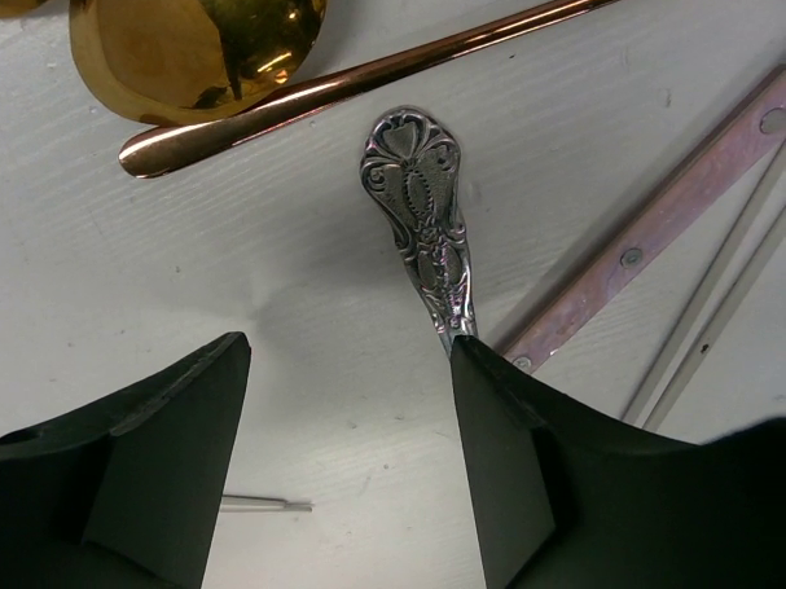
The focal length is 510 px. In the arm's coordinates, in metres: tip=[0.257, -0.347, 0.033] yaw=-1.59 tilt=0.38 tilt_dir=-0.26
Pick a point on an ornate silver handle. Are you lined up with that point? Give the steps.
Ornate silver handle: at (422, 220)
Going straight down, the gripper lands at: (345, 323)
Error right in the picture: about 0.022 m
Error up in the picture: about 0.035 m
Picture right, in the arm's axes = (cos(yaw), sin(yaw)) = (cos(-1.59), sin(-1.59)) = (-0.019, -1.000)
Picture up, in the arm's axes = (-sin(yaw), cos(yaw)) = (1.000, -0.019)
Move = error right * picture right + error up * picture up = 0.022 * (-0.019, -1.000) + 0.035 * (1.000, -0.019) = (0.035, -0.023) m
Target = tip + move = (0.257, -0.347) + (0.035, -0.023) = (0.292, -0.370) m
Length of the move = sqrt(0.035^2 + (-0.023)^2) = 0.042 m
Lined up (within 0.02 m)? 0.042 >= 0.02, so no
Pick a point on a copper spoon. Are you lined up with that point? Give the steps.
Copper spoon: at (385, 78)
Going straight down, the gripper lands at: (345, 323)
Error right in the picture: about 0.011 m
Error up in the picture: about 0.072 m
Picture right, in the arm's axes = (cos(yaw), sin(yaw)) = (cos(-1.59), sin(-1.59)) = (-0.019, -1.000)
Picture up, in the arm's axes = (-sin(yaw), cos(yaw)) = (1.000, -0.019)
Move = error right * picture right + error up * picture up = 0.011 * (-0.019, -1.000) + 0.072 * (1.000, -0.019) = (0.072, -0.012) m
Target = tip + move = (0.257, -0.347) + (0.072, -0.012) = (0.329, -0.359) m
Length of the move = sqrt(0.072^2 + (-0.012)^2) = 0.073 m
Lined up (within 0.02 m)? 0.073 >= 0.02, so no
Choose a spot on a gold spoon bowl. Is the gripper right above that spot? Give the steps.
Gold spoon bowl: at (196, 34)
Going straight down, the gripper lands at: (345, 323)
Error right in the picture: about -0.032 m
Error up in the picture: about 0.082 m
Picture right, in the arm's axes = (cos(yaw), sin(yaw)) = (cos(-1.59), sin(-1.59)) = (-0.019, -1.000)
Picture up, in the arm's axes = (-sin(yaw), cos(yaw)) = (1.000, -0.019)
Move = error right * picture right + error up * picture up = -0.032 * (-0.019, -1.000) + 0.082 * (1.000, -0.019) = (0.083, 0.030) m
Target = tip + move = (0.257, -0.347) + (0.083, 0.030) = (0.340, -0.317) m
Length of the move = sqrt(0.083^2 + 0.030^2) = 0.088 m
Lined up (within 0.02 m)? 0.088 >= 0.02, so no
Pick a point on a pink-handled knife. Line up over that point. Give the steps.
Pink-handled knife: at (657, 233)
Going straight down, the gripper lands at: (345, 323)
Error right in the picture: about 0.090 m
Error up in the picture: about 0.030 m
Picture right, in the arm's axes = (cos(yaw), sin(yaw)) = (cos(-1.59), sin(-1.59)) = (-0.019, -1.000)
Picture up, in the arm's axes = (-sin(yaw), cos(yaw)) = (1.000, -0.019)
Move = error right * picture right + error up * picture up = 0.090 * (-0.019, -1.000) + 0.030 * (1.000, -0.019) = (0.028, -0.091) m
Target = tip + move = (0.257, -0.347) + (0.028, -0.091) = (0.285, -0.438) m
Length of the move = sqrt(0.028^2 + (-0.091)^2) = 0.095 m
Lined up before the move (within 0.02 m)? 0.095 >= 0.02, so no
